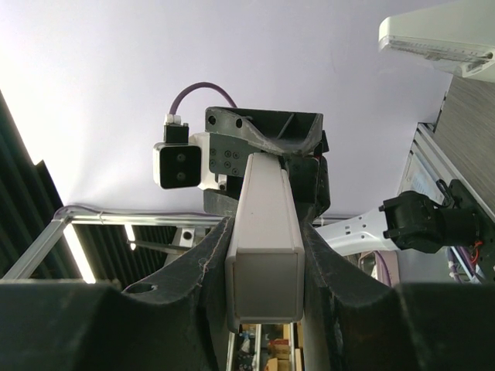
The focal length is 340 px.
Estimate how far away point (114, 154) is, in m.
0.828
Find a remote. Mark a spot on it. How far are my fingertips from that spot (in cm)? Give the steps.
Where the fingertips would meet: pixel (267, 224), depth ≈ 14.9 cm
Remote: pixel (265, 208), depth ≈ 14.1 cm
Ahead = object depth - fingertip depth = 14.1 - 14.9 = -0.8 cm
Right of the fingertips ≈ 0.0 cm
Down from the fingertips ≈ -0.8 cm
Straight-line distance = sqrt(ahead^2 + right^2 + down^2) = sqrt((-0.8)^2 + 0.0^2 + (-0.8)^2) = 1.1 cm
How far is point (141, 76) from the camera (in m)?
0.715
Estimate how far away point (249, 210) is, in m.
0.138
